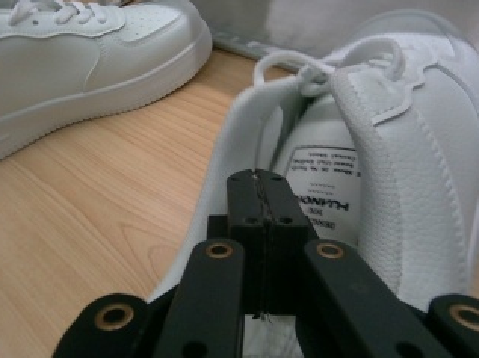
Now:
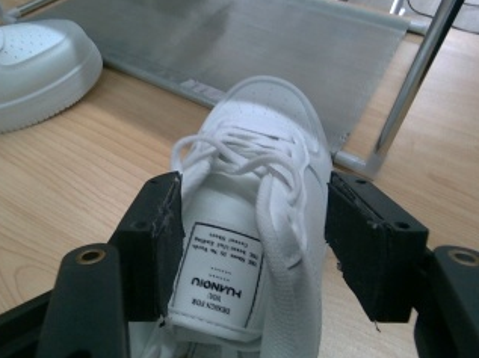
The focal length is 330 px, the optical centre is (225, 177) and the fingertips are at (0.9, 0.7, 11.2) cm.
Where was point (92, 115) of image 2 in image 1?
[205, 94]
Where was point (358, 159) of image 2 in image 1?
out of view
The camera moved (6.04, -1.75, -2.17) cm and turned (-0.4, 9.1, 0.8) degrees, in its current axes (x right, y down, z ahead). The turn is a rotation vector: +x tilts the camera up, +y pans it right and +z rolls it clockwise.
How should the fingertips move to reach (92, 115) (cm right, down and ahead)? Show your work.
Same point in image 1: (205, 94)
Lens distortion: small
Without the rotation = (205, 94) rotated by (0.4, -9.1, -0.8) degrees = (150, 90)
Shift in x = 150 - 92 = 58 px
Pixels from centre = 150 - 225 = -75 px
Depth = (focal length × move right - pixels from centre × move ahead) / shift = (330 × 6.04 - (-75) × (-2.17)) / 58 = (1993.2 - 162.75) / 58 = 1830.45 / 58 = 31.6 cm
Right of the camera = (x - centre x) × depth / focal length = (92 - 225) × 31.6 / 330 = -12.7 cm
Down from the camera = (y - centre y) × depth / focal length = (115 - 177) × 31.6 / 330 = -5.9 cm
From the fingertips = (right, down, depth) - fingertips = (-12.7, -5.9, 31.6) - (0.9, 0.7, 11.2) = (-13.6, -6.6, 20.4) cm
Between the fingers? no
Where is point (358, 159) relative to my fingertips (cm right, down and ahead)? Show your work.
Same point in image 1: out of view, so can't triangulate
Estimated depth ≈ 26.9 cm
Right of the camera = (x - centre x) × depth / focal length = (358 - 225) × 26.9 / 330 = 10.8 cm
Down from the camera = (y - centre y) × depth / focal length = (159 - 177) × 26.9 / 330 = -1.5 cm
From the fingertips = (right, down, depth) - fingertips = (10.8, -1.5, 26.9) - (0.9, 0.7, 11.2) = (9.9, -2.2, 15.7) cm
Between the fingers? no
